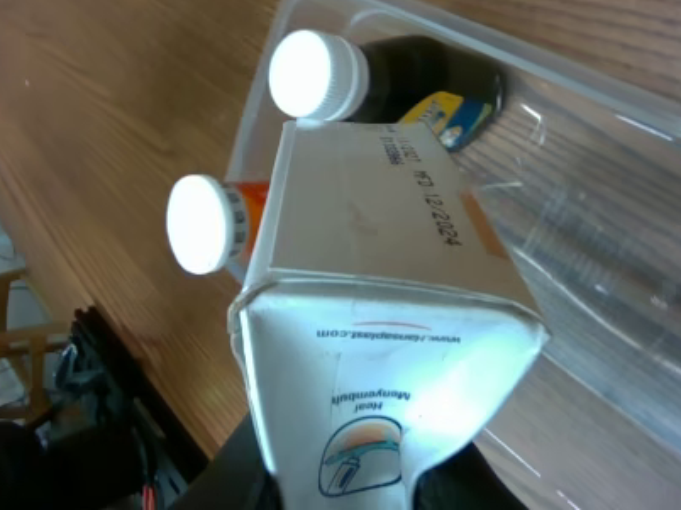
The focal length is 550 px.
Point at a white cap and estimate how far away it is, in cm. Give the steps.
Pixel: (319, 70)
Opposite edges: (268, 75), (368, 75)
Size in the image = 368 − 268 = 100 px
True size ≈ 3.5 cm
Depth = focal length × true size ÷ size in the image = 550 × 3.5 ÷ 100 = 19.2 cm
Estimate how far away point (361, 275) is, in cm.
6.5
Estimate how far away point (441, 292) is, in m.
0.064
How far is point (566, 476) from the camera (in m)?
0.251
